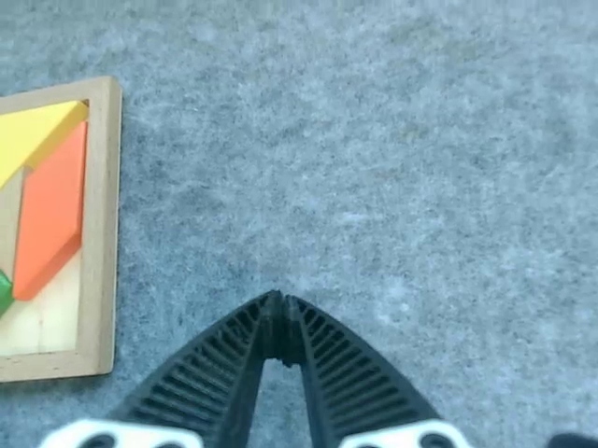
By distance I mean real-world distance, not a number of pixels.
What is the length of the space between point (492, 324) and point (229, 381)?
8.8 cm

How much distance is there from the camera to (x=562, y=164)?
0.478ft

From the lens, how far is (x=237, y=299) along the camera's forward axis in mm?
152

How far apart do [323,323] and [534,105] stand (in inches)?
4.39

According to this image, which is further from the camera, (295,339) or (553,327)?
(553,327)

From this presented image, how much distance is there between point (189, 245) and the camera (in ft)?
0.53

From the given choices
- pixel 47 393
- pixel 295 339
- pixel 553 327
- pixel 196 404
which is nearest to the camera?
pixel 196 404

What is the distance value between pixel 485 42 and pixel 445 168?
0.05 meters

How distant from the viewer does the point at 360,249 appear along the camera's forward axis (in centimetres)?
14.9

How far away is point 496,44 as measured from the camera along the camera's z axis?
161 millimetres

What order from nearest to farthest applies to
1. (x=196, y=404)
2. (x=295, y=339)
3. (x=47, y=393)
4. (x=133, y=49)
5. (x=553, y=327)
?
(x=196, y=404) → (x=295, y=339) → (x=553, y=327) → (x=47, y=393) → (x=133, y=49)

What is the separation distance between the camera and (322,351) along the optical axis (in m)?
0.10

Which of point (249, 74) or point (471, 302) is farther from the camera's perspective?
point (249, 74)

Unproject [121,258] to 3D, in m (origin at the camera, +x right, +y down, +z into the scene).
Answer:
(-0.073, 0.013, 0.165)

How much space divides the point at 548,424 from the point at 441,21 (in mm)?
148

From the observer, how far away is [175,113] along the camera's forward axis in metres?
0.18

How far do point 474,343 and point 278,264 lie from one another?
70mm

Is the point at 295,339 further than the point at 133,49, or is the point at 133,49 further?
the point at 133,49

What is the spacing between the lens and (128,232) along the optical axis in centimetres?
16.7

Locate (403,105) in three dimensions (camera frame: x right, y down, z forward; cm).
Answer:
(3.6, -4.6, 16.1)

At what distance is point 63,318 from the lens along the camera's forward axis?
16.0 centimetres

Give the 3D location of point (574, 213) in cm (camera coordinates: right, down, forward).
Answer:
(8.8, -0.4, 14.1)
